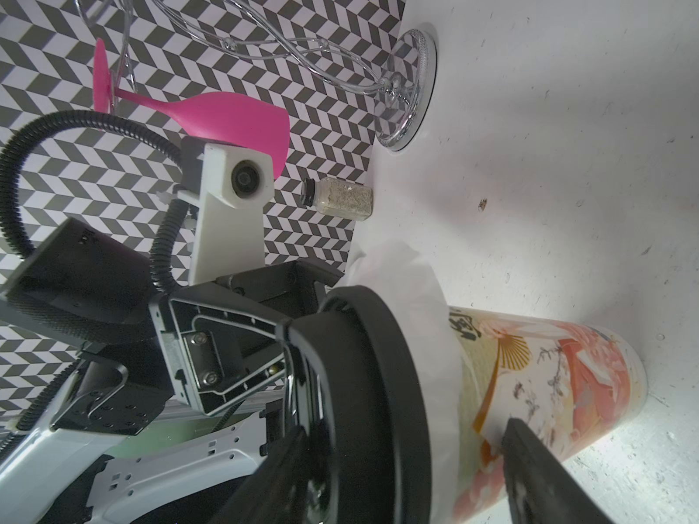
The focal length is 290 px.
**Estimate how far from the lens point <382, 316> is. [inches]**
About 3 inches

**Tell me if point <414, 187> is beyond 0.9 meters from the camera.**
Nope

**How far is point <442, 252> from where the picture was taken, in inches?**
About 12 inches

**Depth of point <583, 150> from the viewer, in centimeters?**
About 19 centimeters

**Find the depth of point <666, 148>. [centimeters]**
About 15 centimeters

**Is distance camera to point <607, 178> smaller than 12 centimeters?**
Nope

